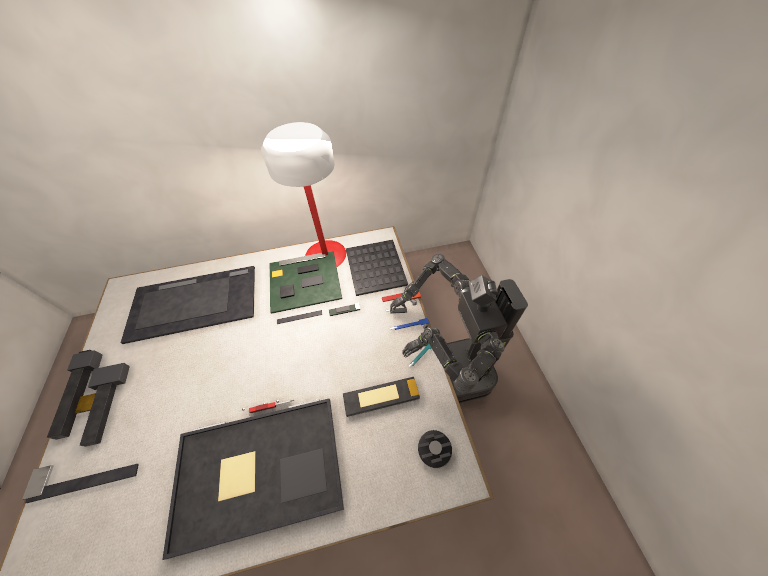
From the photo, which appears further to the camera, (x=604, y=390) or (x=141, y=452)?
(x=604, y=390)

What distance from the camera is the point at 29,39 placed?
1586 millimetres

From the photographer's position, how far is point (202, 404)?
187.9 cm

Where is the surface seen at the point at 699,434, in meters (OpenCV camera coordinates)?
(1.484, 0.689, 1.471)

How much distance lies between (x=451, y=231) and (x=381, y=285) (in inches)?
57.54

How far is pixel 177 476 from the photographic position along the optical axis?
1.628 metres

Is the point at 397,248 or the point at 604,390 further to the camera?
the point at 397,248

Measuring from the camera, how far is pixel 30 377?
8.672 feet

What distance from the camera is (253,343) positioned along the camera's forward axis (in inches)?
83.06

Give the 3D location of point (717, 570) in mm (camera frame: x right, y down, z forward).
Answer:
(1618, 1371, 1518)

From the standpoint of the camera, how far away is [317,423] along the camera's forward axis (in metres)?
1.776

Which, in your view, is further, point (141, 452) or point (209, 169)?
point (209, 169)

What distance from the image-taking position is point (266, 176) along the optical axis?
244.7cm

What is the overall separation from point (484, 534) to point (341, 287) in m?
1.917

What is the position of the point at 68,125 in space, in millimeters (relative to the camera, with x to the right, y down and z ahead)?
(-1919, -989, 1903)

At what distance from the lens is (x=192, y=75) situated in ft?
6.065

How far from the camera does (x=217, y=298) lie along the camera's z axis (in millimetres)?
2301

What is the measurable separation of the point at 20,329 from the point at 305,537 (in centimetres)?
304.8

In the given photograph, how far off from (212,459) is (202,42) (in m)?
2.294

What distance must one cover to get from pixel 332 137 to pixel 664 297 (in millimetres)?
2241

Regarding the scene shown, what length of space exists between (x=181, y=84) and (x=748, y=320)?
3.009 meters
